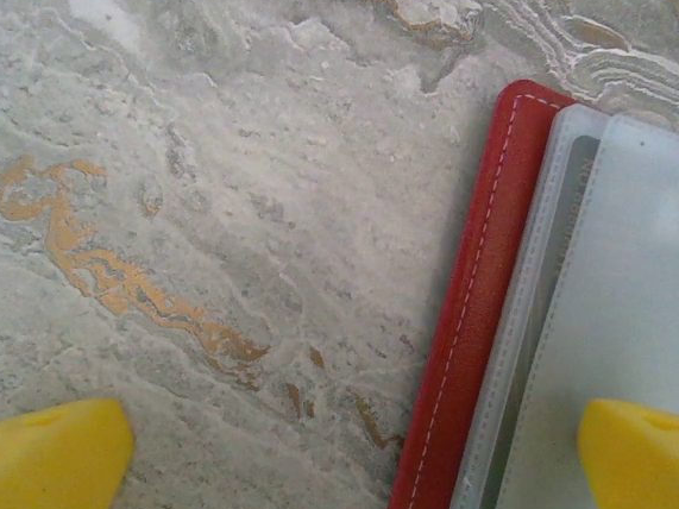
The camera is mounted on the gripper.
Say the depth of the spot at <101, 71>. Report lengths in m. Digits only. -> 0.094
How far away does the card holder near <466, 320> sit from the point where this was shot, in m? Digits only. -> 0.098
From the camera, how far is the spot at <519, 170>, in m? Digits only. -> 0.099
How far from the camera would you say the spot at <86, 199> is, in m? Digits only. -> 0.094
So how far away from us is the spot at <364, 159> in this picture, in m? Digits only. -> 0.100
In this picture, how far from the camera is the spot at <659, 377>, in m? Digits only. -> 0.100
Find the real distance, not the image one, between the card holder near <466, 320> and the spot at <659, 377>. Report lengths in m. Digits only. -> 0.045
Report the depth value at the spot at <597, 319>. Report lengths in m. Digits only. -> 0.098
